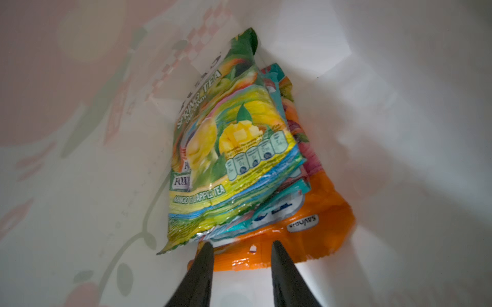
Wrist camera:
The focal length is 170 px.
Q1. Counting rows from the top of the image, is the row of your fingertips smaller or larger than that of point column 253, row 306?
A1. smaller

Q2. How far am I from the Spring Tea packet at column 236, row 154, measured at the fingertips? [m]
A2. 0.056 m

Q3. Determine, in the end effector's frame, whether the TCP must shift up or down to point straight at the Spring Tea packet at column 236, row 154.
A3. up

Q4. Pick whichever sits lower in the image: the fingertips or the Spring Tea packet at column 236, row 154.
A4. the fingertips

